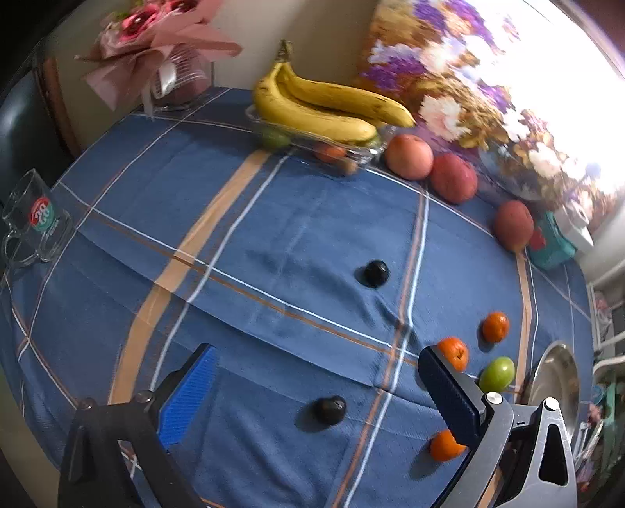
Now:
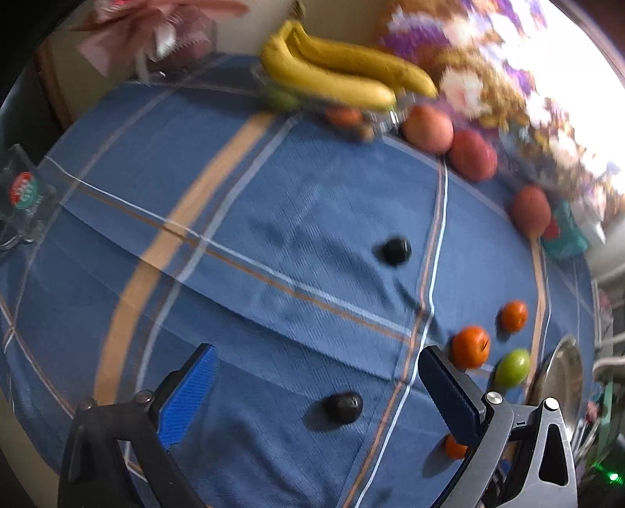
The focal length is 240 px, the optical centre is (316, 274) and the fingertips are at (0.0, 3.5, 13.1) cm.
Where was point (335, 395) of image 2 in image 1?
[322, 399]
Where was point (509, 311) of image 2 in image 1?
[490, 322]
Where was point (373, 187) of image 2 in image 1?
[357, 216]
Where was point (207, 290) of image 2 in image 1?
[211, 309]
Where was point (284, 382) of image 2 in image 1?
[277, 388]
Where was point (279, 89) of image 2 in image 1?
[271, 129]
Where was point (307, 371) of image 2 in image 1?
[297, 378]
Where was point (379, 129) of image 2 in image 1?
[362, 161]
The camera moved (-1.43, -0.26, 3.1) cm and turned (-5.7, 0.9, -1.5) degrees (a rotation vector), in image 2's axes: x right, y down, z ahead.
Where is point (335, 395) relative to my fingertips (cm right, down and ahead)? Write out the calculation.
Same point in image 1: (322, 399)
Lens distortion: too large to triangulate
Depth ≈ 15.2 cm
Right of the camera ≈ 1.3 cm
Down from the camera ≈ 8.4 cm
Offset = (right, down, depth) − fingertips = (1.3, 8.4, 15.2) − (0.0, 3.5, 13.1) = (1.3, 4.9, 2.1) cm
Would the fingertips close on that exact spot? no
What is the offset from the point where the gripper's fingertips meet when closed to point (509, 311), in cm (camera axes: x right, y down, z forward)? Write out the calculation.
Same point in image 1: (490, 322)
Lens distortion: too large to triangulate
Depth ≈ 19.7 cm
Right of the camera ≈ 21.0 cm
Down from the camera ≈ 4.0 cm
Offset = (right, down, depth) − fingertips = (21.0, 4.0, 19.7) − (0.0, 3.5, 13.1) = (21.0, 0.5, 6.6) cm
Would the fingertips close on that exact spot? no
